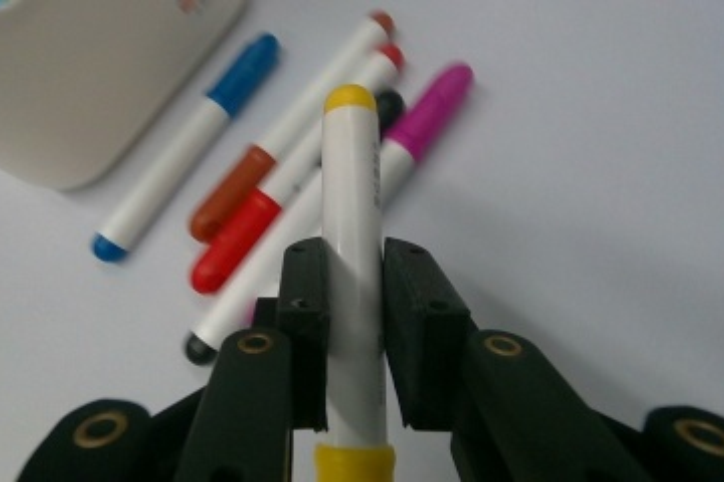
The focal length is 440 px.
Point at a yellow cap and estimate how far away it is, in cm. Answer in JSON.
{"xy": [340, 458], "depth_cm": 8.4}
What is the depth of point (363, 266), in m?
0.094
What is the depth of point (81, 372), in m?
0.188
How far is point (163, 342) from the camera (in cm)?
18.3
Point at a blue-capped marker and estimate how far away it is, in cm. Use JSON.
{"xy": [129, 219], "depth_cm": 19.8}
